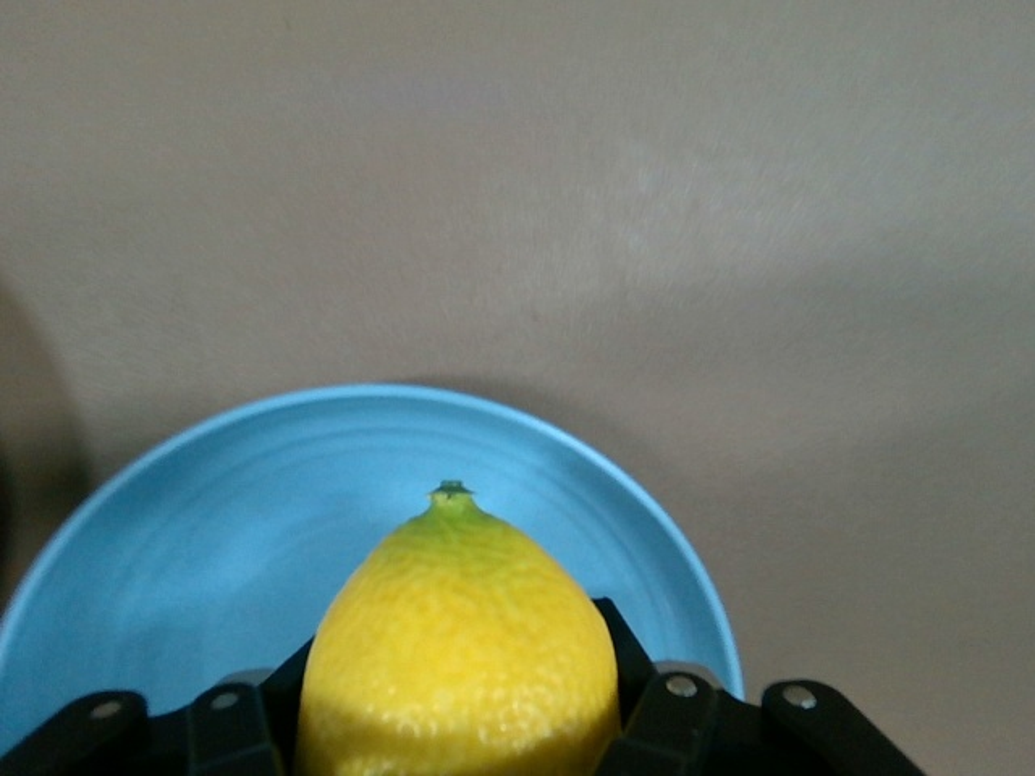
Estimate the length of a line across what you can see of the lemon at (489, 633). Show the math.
Physical span ≈ 5.4 cm
Edge pixels: (317, 633), (608, 633)
Apparent span = 608 − 317 = 291 px
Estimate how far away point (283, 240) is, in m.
0.17
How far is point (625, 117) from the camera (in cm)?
17.9
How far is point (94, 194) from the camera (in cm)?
16.7
